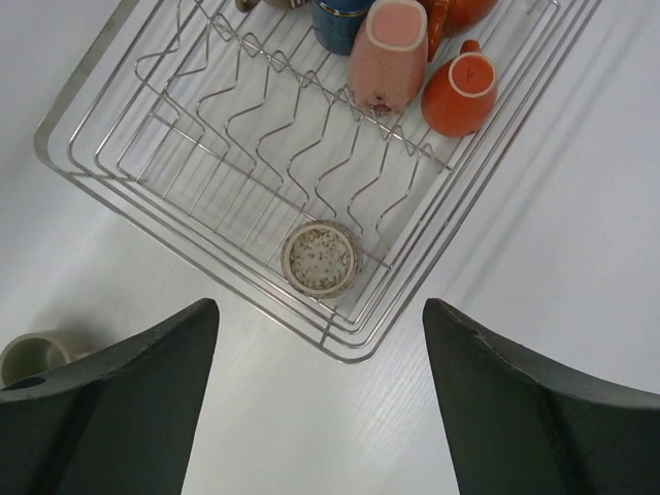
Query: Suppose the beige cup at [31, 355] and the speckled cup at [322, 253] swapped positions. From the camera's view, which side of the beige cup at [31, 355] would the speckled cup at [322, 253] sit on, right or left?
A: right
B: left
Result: B
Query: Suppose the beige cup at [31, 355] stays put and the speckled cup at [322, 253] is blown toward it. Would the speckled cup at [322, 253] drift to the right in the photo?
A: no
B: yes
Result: A
